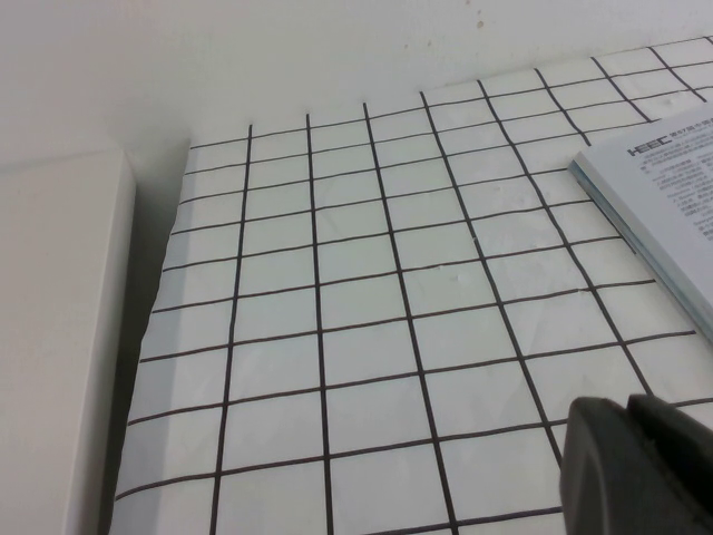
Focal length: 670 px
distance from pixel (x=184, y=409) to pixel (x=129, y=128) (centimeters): 29
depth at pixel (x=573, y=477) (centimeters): 11
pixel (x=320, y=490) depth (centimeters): 28
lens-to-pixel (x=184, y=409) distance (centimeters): 33
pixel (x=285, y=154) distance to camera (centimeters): 51
